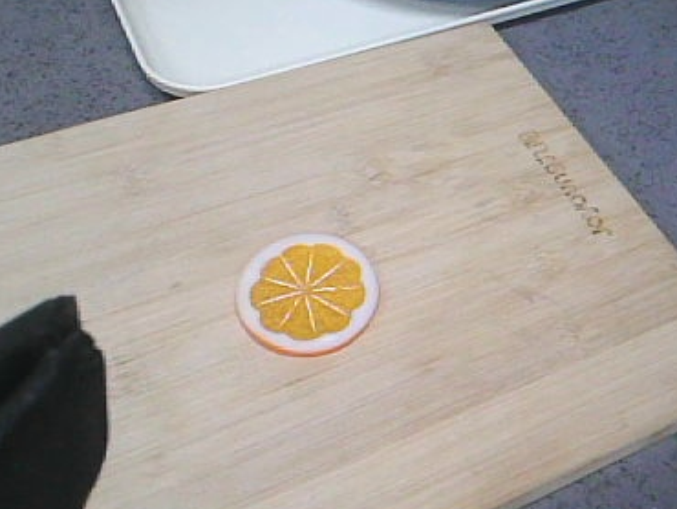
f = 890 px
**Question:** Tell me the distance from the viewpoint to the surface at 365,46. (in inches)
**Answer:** 18.5 inches

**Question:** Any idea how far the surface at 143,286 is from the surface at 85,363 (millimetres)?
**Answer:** 282 millimetres

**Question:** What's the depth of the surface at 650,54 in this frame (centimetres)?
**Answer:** 48.1 centimetres

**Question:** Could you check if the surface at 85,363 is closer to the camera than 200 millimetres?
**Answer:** yes

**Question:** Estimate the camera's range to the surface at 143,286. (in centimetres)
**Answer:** 37.7 centimetres

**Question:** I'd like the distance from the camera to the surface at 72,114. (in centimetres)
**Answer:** 45.6 centimetres

